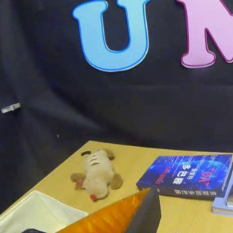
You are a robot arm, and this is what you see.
(1) I wonder if the dark blue book at 186,174 is further away from the camera than the stuffed toy at 97,174. Yes or no?
Solution: no
(2) How much distance separates the camera from pixel 81,108 in inches? Digits only.
Solution: 45.1
(3) Depth of pixel 34,60 from the viewer in inches? Digits only.
Solution: 46.6
(4) What's the range from the camera to pixel 173,74 in inches? Digits only.
Solution: 32.7
(5) depth from camera for pixel 114,70
In inches, please. Digits only.
Solution: 37.6
(6) Which is further off, pixel 58,93 or pixel 121,80?
Solution: pixel 58,93
